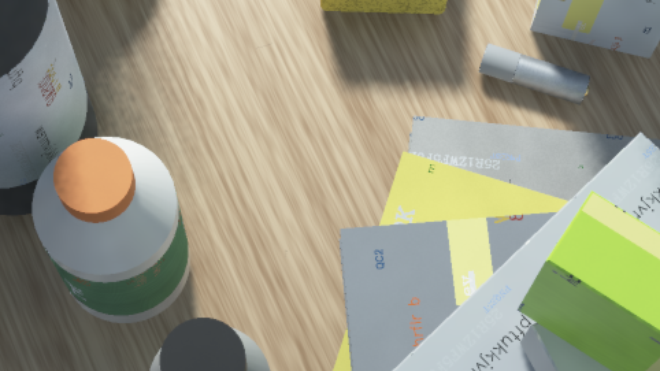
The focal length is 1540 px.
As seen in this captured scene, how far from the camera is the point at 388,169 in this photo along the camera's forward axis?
713 mm

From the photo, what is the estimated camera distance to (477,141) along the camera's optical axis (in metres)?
0.694

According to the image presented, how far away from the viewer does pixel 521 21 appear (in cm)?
73.8

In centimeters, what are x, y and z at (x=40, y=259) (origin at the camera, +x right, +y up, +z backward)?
(-13.2, -3.4, -69.6)

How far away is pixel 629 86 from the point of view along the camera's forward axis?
0.728 m

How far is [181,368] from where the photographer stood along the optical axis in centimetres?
53.1

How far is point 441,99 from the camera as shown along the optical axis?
724 millimetres

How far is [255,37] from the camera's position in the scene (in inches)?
28.83

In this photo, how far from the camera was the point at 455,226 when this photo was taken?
0.628 m

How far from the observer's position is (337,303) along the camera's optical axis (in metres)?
0.693
